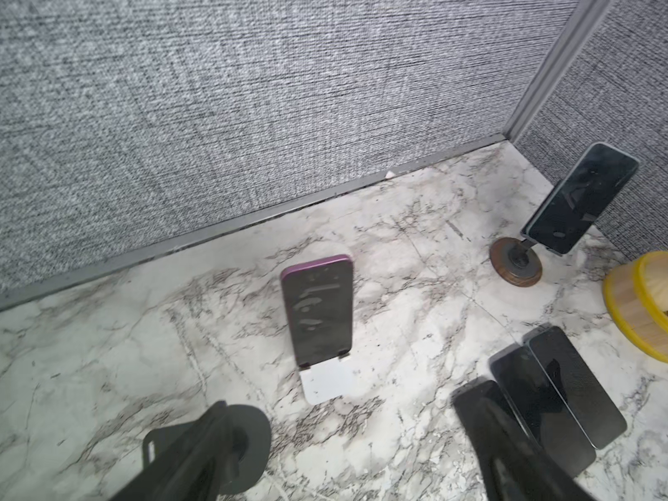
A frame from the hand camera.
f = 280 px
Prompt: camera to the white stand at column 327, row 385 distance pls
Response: 36.1 centimeters.

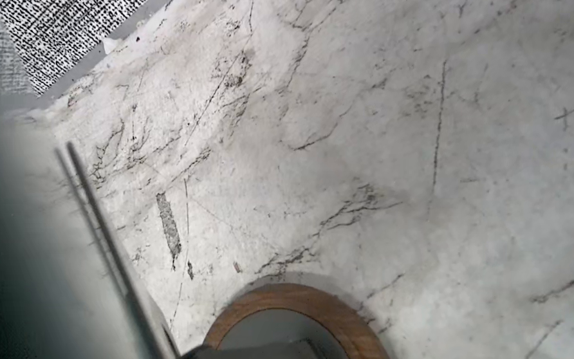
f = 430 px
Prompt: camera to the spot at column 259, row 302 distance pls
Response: 20.2 centimeters.

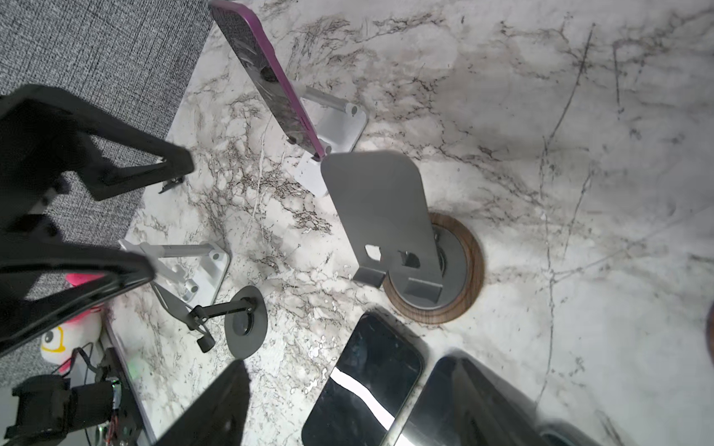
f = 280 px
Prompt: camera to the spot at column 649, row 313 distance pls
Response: 18.6 centimeters.

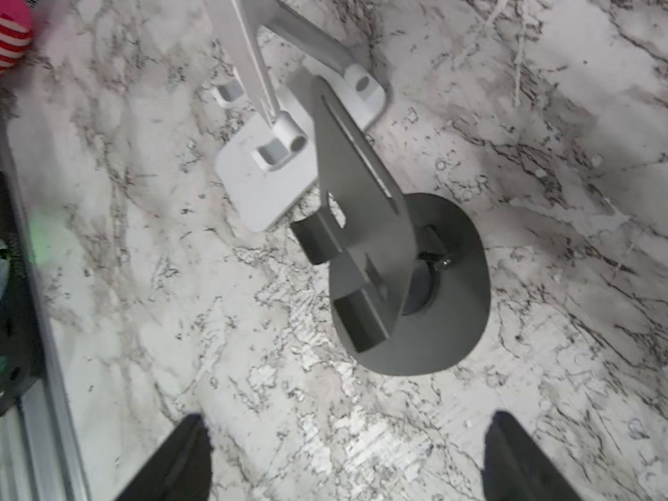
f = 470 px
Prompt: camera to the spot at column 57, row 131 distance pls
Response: 40.3 centimeters.

